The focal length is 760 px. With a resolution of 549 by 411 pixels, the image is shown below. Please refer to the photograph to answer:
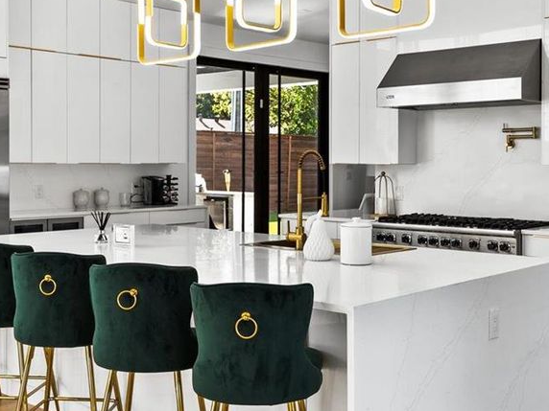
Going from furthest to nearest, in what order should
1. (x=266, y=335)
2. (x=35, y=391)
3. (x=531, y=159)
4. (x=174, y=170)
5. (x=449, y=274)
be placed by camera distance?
(x=174, y=170) → (x=531, y=159) → (x=35, y=391) → (x=449, y=274) → (x=266, y=335)

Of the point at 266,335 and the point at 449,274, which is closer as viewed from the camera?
the point at 266,335

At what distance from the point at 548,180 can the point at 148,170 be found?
13.6 feet

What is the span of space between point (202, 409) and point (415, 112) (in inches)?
151

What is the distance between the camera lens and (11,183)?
682 centimetres

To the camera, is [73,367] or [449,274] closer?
[449,274]

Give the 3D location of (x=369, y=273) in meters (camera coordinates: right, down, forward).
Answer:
(0.38, 0.27, 3.03)

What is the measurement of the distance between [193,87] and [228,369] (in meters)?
5.94

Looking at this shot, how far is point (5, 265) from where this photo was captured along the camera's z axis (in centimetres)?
348

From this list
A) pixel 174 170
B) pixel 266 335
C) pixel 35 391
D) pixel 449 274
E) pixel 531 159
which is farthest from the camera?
pixel 174 170

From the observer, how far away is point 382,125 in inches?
241

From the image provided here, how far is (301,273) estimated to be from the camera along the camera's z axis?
10.00ft

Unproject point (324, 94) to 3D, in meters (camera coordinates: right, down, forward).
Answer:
(0.67, -1.48, 10.02)

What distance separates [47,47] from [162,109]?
1.42 m

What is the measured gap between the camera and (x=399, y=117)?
603 cm

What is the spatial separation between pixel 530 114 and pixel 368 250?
9.61 ft

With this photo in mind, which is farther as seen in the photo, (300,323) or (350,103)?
(350,103)

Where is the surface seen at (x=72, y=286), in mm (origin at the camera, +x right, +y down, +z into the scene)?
(-816, 329, 3075)

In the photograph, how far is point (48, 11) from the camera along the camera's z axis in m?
6.64

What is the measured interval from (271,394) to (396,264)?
1.08 m

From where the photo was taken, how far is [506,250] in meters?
4.99

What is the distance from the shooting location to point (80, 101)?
22.6 ft

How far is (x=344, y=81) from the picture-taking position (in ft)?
20.9
